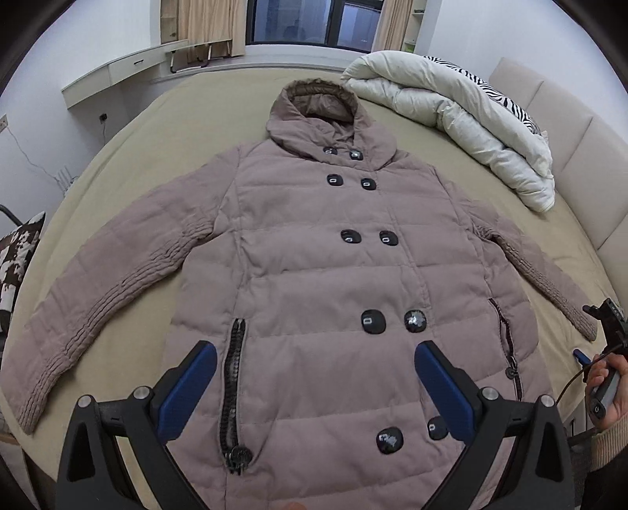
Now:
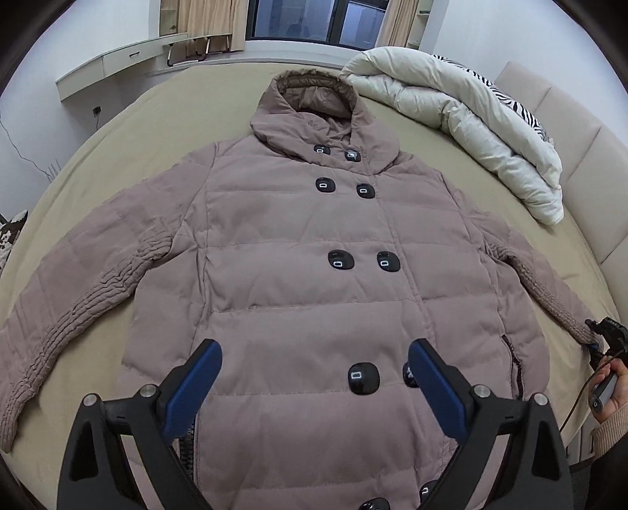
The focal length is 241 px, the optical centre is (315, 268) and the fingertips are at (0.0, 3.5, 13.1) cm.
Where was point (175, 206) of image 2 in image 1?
[211, 197]
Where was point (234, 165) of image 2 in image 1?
[258, 165]
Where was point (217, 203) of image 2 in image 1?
[247, 196]
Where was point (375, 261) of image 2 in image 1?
[378, 238]
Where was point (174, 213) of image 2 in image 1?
[211, 203]
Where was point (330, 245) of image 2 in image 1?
[341, 226]
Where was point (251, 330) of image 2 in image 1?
[283, 288]
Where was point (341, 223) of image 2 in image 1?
[349, 209]
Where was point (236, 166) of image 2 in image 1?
[259, 166]
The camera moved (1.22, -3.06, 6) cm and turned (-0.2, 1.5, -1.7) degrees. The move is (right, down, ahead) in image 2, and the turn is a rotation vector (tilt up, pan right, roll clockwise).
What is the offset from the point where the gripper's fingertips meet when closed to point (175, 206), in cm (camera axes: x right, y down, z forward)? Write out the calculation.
In image 1: (211, 197)
Lens distortion: too large to triangulate
Estimated depth ≈ 23.6 cm
Right of the camera ≈ -16.0 cm
Down from the camera ≈ -7.2 cm
From the fingertips = (right, down, depth) − fingertips = (-16.0, -7.2, 23.6) − (0.0, 3.5, 13.1) = (-16.0, -10.7, 10.5) cm
Between the fingers? no
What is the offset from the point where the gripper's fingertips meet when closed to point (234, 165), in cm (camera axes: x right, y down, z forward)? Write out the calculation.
In image 1: (258, 165)
Lens distortion: too large to triangulate
Estimated depth ≈ 28.5 cm
Right of the camera ≈ -10.6 cm
Down from the camera ≈ -13.7 cm
From the fingertips = (right, down, depth) − fingertips = (-10.6, -13.7, 28.5) − (0.0, 3.5, 13.1) = (-10.6, -17.2, 15.4) cm
Between the fingers? no
